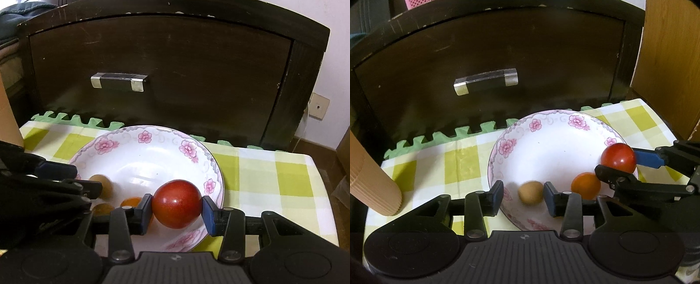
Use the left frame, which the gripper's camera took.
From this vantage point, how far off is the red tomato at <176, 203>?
Approximately 0.121 m.
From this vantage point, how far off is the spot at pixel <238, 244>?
Approximately 0.061 m.
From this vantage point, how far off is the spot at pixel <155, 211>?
Approximately 0.125 m.
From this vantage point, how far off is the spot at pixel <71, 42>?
Approximately 0.246 m.
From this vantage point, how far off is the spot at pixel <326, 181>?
Approximately 0.611 m.
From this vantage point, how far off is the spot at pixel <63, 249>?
Approximately 0.050 m.
